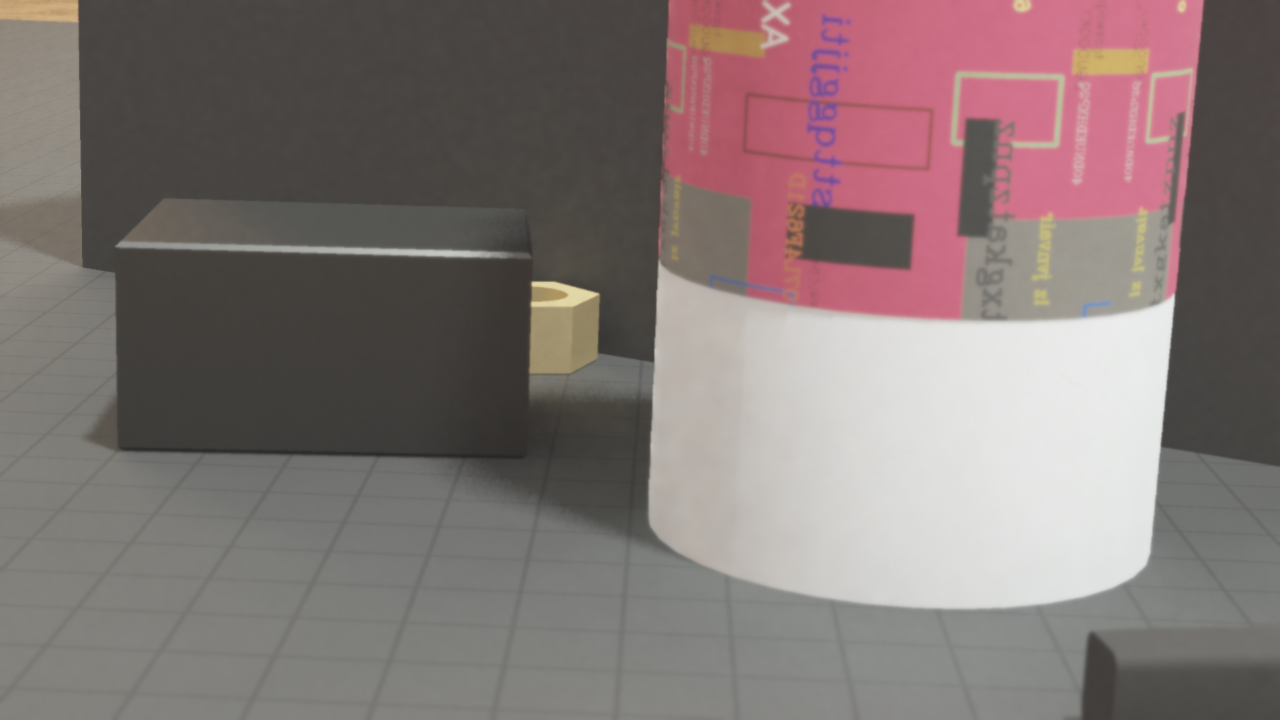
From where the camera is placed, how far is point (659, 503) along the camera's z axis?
319mm

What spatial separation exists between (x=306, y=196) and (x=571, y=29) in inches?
3.10

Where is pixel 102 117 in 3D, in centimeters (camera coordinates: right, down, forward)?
(-12.5, -5.6, 50.0)

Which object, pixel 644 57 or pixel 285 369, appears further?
pixel 644 57

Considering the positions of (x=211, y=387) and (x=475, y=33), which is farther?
(x=475, y=33)

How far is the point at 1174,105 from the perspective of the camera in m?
0.294

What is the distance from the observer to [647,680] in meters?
0.262

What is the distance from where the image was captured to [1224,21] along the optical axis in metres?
0.366

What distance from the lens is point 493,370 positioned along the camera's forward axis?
0.355 metres

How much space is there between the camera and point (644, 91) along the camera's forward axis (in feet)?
1.396

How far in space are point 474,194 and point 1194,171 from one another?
0.152 metres

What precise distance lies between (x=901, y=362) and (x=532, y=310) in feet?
0.468

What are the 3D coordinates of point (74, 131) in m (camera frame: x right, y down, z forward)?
(-0.200, -0.081, 0.762)

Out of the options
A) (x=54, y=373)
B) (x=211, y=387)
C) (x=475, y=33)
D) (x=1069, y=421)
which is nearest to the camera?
(x=1069, y=421)

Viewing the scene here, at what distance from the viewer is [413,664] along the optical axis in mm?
264

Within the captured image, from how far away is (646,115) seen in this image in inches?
16.78

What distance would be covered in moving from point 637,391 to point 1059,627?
138 millimetres

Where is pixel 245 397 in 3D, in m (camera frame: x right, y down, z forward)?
(-0.065, 0.006, 0.353)

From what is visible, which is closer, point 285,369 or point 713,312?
point 713,312

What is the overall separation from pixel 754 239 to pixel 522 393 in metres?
0.076

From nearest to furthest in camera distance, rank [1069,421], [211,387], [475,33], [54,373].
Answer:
[1069,421] < [211,387] < [54,373] < [475,33]

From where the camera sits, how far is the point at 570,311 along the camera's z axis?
1.373 ft

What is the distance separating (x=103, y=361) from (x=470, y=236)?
0.093 meters
